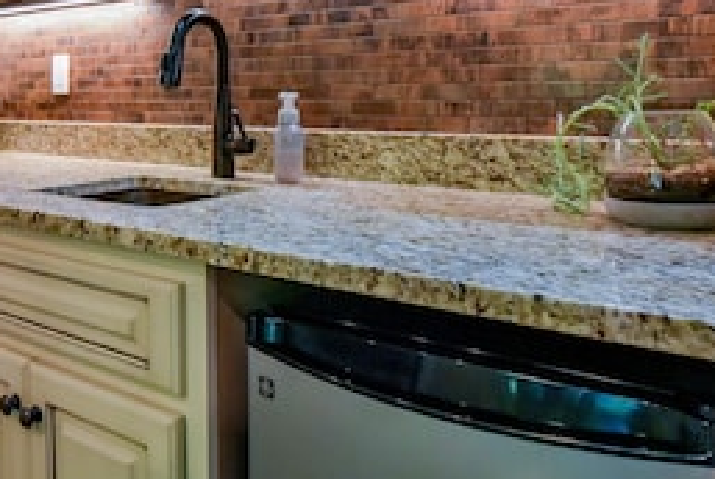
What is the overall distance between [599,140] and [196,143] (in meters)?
0.89

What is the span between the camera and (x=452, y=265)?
2.73 feet

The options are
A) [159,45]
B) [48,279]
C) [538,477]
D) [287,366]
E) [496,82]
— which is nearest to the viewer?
[538,477]

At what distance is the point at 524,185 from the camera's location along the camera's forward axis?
1371mm

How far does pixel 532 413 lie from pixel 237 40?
46.4 inches

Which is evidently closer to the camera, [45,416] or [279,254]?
[279,254]

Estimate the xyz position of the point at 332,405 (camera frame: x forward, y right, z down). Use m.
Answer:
(0.89, -0.04, 0.18)

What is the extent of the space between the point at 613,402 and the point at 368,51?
96cm

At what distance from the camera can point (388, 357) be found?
2.79 ft

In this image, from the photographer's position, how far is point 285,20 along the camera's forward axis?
160 cm

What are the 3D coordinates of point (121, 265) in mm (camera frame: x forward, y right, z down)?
(1017, -339, 36)

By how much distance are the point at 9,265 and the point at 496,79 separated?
93 cm

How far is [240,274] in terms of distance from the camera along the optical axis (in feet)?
3.26

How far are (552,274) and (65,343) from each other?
716mm

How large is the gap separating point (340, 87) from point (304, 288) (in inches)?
26.2

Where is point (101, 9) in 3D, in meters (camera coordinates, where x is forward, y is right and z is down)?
(1.89, -0.72, -0.64)

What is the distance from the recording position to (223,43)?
147 centimetres

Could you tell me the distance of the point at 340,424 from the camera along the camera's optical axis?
2.90ft

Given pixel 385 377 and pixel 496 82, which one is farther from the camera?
pixel 496 82

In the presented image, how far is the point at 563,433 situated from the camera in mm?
767

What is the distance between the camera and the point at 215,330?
97 centimetres

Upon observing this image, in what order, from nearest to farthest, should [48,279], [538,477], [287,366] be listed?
[538,477] → [287,366] → [48,279]
